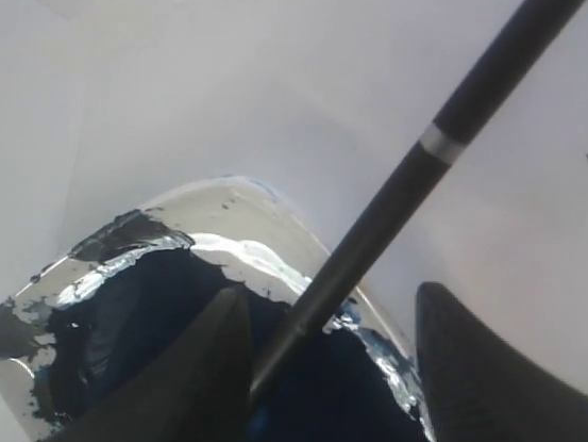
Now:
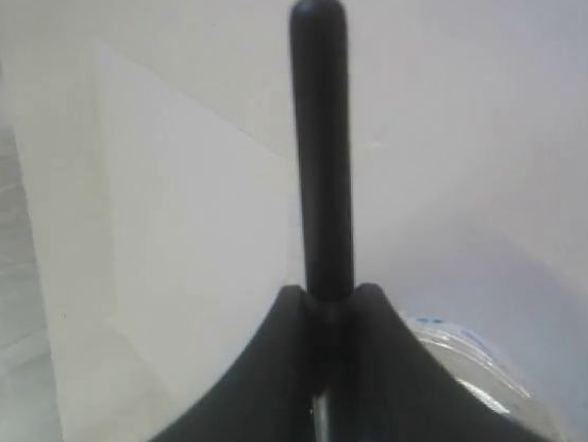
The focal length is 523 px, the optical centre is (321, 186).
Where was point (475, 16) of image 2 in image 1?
out of view
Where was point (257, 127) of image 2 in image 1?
out of view
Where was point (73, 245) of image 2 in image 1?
out of view
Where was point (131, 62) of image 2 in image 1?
out of view
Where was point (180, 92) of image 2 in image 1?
out of view
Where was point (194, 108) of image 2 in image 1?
out of view
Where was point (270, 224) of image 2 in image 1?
[60, 97]
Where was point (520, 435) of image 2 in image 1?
on the gripper
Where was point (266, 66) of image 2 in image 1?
out of view
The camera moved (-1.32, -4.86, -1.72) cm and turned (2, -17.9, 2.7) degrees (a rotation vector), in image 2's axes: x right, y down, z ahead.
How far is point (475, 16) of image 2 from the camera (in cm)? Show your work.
Same point in image 1: out of view, so can't triangulate
Depth: about 16.9 cm
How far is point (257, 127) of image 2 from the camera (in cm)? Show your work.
Same point in image 1: out of view, so can't triangulate
Depth: about 27.2 cm
